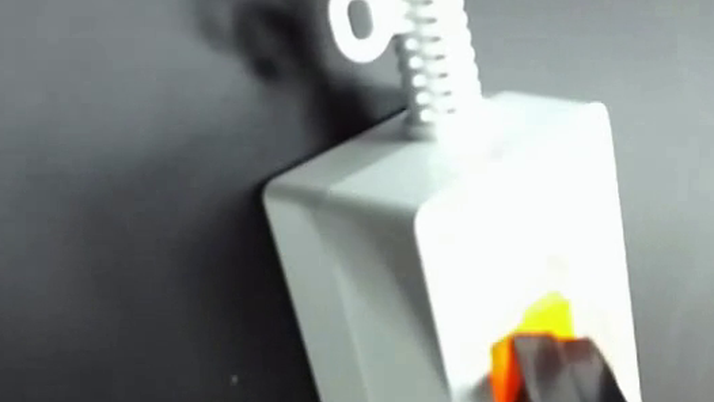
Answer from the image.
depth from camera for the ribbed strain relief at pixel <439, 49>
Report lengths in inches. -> 6.6 inches.
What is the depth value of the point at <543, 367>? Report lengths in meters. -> 0.151 meters.
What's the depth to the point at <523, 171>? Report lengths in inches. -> 6.4 inches.
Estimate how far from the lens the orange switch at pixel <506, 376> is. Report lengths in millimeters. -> 162 millimeters.
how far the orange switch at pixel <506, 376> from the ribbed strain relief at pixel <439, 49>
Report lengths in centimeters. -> 5.5 centimeters.
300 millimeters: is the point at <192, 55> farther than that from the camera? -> No.
